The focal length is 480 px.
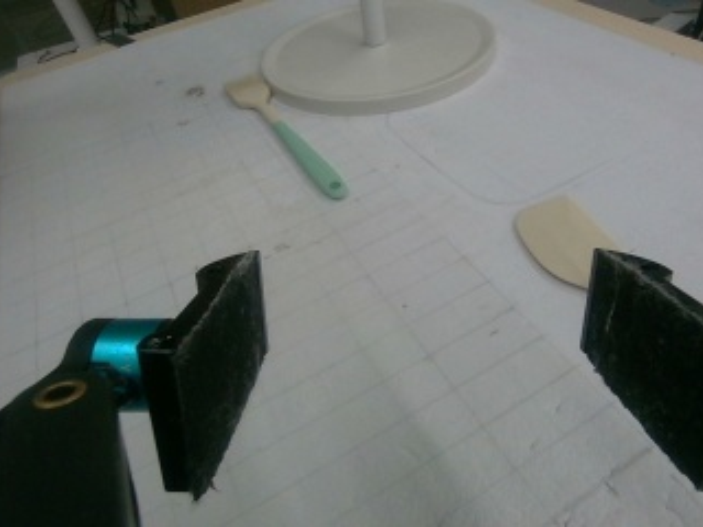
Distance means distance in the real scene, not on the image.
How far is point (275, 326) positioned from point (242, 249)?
6.3 cm

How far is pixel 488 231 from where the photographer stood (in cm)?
25.8

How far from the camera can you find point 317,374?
21.4cm

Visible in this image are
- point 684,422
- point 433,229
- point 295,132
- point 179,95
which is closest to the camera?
point 684,422

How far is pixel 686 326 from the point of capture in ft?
0.235

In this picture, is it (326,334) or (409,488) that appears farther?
(326,334)

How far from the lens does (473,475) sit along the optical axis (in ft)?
0.570

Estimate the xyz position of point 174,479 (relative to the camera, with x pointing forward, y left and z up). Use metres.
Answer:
(0.071, 0.026, -0.032)

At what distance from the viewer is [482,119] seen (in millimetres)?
334

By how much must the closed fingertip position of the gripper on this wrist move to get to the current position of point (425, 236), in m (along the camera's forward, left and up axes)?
(0.151, -0.026, 0.024)

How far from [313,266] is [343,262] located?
1.7 centimetres

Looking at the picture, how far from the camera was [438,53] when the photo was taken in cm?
39.1

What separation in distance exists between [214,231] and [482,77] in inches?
9.50

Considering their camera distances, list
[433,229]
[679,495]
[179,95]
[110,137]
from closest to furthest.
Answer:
[679,495] < [433,229] < [110,137] < [179,95]

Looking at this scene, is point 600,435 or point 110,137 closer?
point 600,435

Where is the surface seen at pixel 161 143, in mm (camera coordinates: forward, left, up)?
(377, 147, 93)

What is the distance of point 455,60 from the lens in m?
0.378

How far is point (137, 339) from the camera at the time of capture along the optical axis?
7.5 cm

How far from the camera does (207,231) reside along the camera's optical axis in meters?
0.295

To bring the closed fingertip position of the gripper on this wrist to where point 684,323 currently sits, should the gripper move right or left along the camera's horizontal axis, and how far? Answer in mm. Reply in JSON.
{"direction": "right", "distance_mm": 38}

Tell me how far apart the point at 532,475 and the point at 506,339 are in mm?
59

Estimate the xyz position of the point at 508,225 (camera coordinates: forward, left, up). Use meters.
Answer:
(0.259, -0.087, 0.021)

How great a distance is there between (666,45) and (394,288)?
1.069 feet

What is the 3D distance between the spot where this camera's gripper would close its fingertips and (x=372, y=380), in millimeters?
105

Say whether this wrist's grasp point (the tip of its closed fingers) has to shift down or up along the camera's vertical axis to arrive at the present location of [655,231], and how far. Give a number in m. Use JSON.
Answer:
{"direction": "up", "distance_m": 0.025}

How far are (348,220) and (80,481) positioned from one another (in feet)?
0.783

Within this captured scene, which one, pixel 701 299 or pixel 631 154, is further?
pixel 631 154
